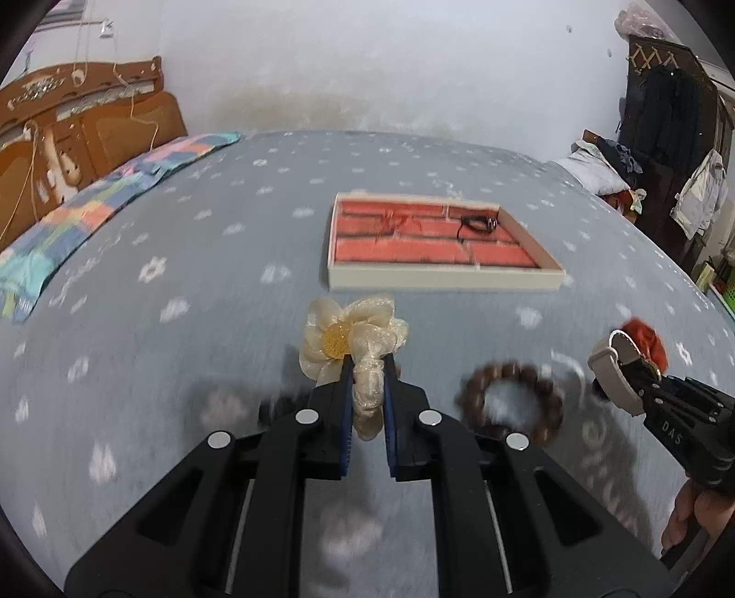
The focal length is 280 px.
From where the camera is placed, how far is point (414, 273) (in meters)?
0.319

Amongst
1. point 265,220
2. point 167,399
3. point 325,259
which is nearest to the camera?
point 167,399

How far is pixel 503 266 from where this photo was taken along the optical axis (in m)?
0.392

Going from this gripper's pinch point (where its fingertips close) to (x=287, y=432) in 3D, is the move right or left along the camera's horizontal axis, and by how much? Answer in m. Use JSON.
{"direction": "left", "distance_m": 0.021}

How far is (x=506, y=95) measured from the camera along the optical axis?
1.202 metres

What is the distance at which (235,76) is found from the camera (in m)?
1.075

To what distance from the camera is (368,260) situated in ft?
1.252

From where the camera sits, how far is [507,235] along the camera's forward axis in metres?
0.479

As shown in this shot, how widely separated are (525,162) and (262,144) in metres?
1.269

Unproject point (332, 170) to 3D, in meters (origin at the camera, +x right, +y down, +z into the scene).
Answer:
(-0.097, -0.342, 0.735)

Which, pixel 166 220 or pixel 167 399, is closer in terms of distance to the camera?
pixel 167 399

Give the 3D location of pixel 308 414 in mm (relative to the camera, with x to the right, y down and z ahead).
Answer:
(-16, 34, 73)

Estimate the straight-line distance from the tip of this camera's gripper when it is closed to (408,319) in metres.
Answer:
0.170

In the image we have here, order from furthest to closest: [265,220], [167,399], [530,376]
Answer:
[265,220] → [530,376] → [167,399]

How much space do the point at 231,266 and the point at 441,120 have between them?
57.97 inches

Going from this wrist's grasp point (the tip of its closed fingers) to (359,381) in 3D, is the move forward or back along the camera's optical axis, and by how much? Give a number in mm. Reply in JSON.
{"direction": "back", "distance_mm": 24}

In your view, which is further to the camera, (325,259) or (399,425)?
(325,259)

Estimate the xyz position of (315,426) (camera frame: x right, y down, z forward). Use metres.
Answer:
(-0.014, 0.035, 0.069)

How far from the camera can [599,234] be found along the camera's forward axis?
56.3 cm

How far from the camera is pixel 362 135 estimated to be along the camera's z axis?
121.1 centimetres

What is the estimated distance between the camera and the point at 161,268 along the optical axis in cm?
34.0

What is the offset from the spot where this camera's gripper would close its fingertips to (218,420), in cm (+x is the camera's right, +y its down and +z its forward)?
(-11.6, 6.5, 5.4)

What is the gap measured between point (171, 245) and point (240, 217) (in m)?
0.141

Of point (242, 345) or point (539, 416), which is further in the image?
point (242, 345)

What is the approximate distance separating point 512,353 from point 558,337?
7.8cm

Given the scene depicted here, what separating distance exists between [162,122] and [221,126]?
371mm

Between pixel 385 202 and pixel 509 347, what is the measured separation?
1.130ft
